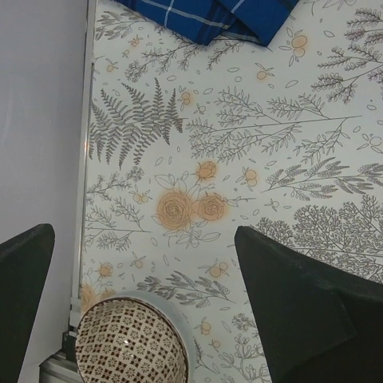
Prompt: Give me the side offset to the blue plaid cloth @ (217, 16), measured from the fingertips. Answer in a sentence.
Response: The lateral move that lines the hand up with the blue plaid cloth @ (217, 16) is 6.9 cm to the right.

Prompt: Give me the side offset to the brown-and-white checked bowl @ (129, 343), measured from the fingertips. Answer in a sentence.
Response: The lateral move that lines the hand up with the brown-and-white checked bowl @ (129, 343) is 1.5 cm to the left.

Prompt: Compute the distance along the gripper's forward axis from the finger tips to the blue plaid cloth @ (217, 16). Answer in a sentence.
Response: Counting only the direction the gripper points, the blue plaid cloth @ (217, 16) is ahead of the jaw tips by 24.9 cm.

